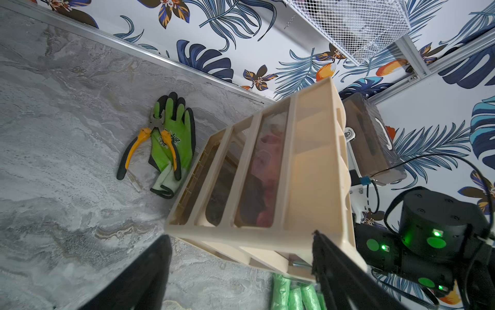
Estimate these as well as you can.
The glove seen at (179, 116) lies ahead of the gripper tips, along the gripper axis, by 0.341 meters.
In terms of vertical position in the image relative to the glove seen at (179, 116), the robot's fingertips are further down.
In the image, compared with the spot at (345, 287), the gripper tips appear higher.
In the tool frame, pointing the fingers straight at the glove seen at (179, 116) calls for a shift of 0.154 meters to the left and 0.041 meters down.
